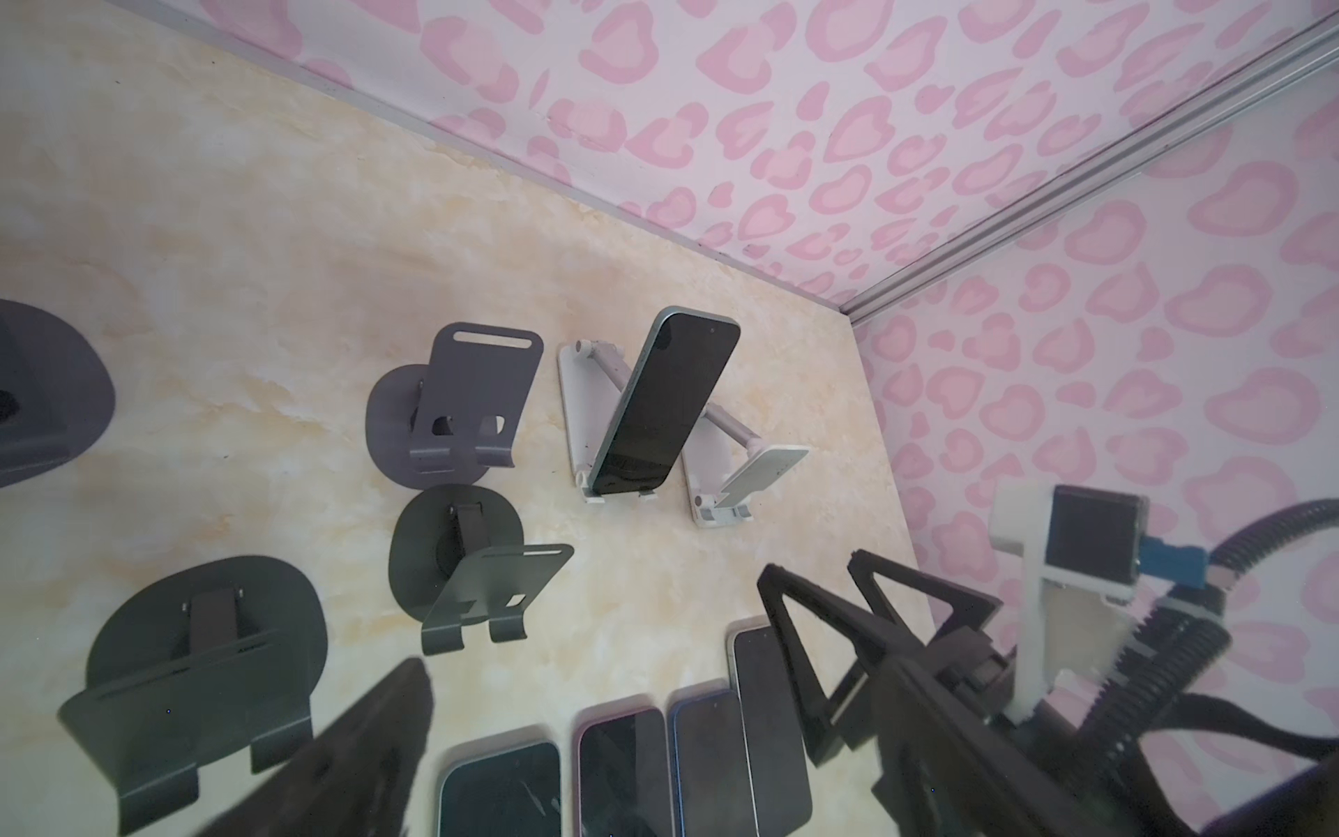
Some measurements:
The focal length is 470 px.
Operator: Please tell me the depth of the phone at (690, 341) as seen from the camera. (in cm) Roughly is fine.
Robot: 30 cm from the camera.
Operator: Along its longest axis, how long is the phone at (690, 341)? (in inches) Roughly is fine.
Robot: Approximately 6 in.
